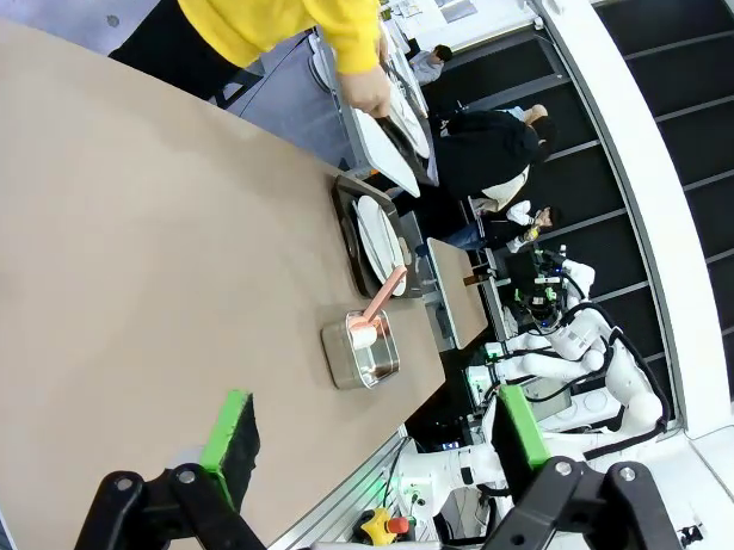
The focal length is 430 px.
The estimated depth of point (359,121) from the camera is 135.1 centimeters.
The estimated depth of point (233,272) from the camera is 53.5 centimeters.
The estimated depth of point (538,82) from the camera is 414.9 centimeters.
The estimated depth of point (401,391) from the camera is 90.9 centimeters.
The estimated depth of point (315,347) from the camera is 66.0 centimeters.
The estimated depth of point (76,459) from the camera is 26.6 centimeters.
